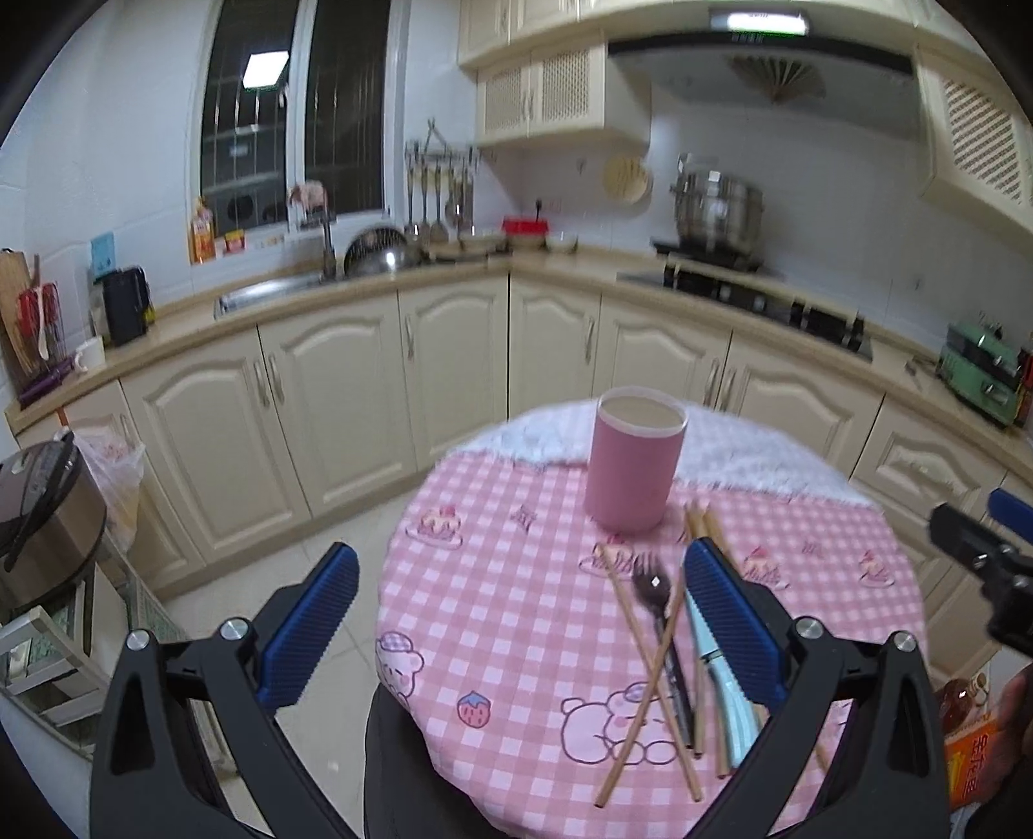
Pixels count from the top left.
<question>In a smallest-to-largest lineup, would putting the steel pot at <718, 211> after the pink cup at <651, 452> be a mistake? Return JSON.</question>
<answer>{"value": "no"}</answer>
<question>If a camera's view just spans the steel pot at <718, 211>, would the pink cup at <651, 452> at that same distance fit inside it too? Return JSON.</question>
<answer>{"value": "yes"}</answer>
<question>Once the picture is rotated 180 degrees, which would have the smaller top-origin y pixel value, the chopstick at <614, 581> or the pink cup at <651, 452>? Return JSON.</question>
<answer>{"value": "the chopstick"}</answer>
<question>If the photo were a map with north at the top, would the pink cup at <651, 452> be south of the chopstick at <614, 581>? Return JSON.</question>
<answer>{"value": "no"}</answer>
